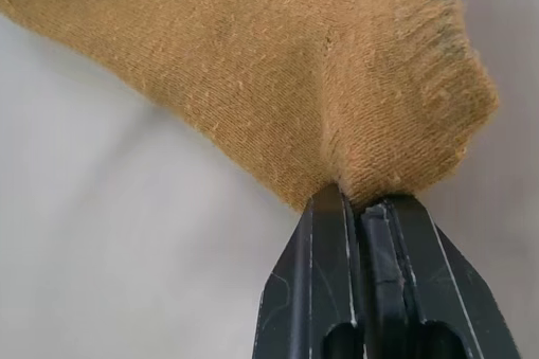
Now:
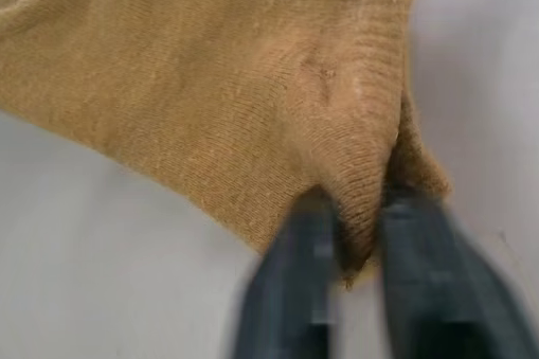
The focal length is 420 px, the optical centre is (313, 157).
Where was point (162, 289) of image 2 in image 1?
[139, 286]
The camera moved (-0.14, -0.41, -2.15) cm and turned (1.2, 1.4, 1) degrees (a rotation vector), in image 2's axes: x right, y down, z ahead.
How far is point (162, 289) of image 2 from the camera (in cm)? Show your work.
Same point in image 1: (139, 286)
Lens distortion: small
With the camera's turn undone = (139, 286) rotated by (-1.2, -1.4, -1) degrees = (128, 300)
Shift in x = 128 - 162 = -34 px
Pixels from centre = 128 - 313 = -185 px
Depth = (focal length * move right - pixels from centre * move ahead) / shift = (420 * (-0.14) - (-185) * (-2.15)) / (-34) = (-58.8 - 397.75) / (-34) = -456.55 / (-34) = 13.4 cm
